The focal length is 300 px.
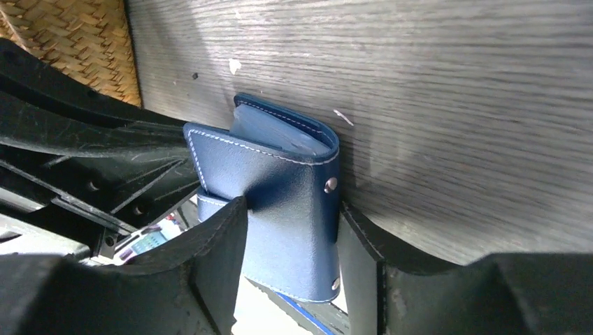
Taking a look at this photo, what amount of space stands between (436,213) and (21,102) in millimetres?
171

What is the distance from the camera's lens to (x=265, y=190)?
5.18 inches

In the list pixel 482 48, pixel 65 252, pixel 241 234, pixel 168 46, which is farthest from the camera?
pixel 168 46

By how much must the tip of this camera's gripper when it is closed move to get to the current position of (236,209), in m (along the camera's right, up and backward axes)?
(-0.021, 0.001, 0.031)

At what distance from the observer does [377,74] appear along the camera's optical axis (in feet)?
0.314

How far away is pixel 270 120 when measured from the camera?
0.133 meters

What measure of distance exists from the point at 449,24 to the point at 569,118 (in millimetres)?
35

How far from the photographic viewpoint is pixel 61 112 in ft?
0.453

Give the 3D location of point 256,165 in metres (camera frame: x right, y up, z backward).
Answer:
(-0.017, 0.001, -0.126)

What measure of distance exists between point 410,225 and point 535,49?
0.078 metres

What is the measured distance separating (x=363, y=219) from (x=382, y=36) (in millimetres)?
60

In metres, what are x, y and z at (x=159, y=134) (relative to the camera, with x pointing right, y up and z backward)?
(-0.071, 0.018, -0.154)

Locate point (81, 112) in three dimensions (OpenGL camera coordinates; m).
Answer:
(-0.102, 0.026, -0.141)

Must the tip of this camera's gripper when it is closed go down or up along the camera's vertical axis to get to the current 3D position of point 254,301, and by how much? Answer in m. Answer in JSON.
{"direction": "down", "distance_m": 0.170}

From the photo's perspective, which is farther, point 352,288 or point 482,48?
point 352,288

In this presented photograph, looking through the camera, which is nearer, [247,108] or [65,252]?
[247,108]

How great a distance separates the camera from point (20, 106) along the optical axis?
0.400 feet

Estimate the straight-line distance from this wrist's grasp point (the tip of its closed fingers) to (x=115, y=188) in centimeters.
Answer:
9.5

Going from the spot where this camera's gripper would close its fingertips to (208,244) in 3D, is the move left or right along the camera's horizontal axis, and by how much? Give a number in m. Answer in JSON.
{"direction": "left", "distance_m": 0.022}

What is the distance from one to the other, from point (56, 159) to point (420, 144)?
154 mm

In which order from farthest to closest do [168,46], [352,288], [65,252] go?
[168,46] → [65,252] → [352,288]

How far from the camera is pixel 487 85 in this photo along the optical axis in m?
0.076

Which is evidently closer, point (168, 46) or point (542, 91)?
point (542, 91)

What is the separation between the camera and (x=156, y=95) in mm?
252

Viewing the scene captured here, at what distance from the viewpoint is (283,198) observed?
0.129 metres

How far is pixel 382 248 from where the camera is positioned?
0.082 m

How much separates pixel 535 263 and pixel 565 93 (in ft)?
0.175
